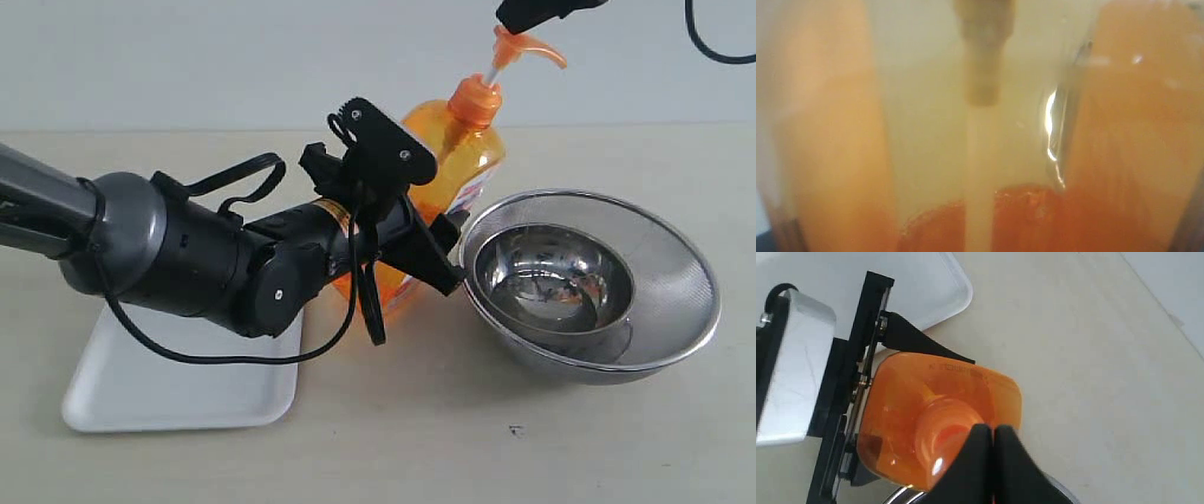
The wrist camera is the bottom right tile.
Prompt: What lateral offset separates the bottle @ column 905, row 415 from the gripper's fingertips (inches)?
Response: 1.9 in to the left

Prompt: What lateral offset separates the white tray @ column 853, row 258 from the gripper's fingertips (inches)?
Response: 6.5 in to the left

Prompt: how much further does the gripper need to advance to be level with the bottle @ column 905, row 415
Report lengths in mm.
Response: 82 mm

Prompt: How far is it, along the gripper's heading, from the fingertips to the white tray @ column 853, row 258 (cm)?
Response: 35.6 cm

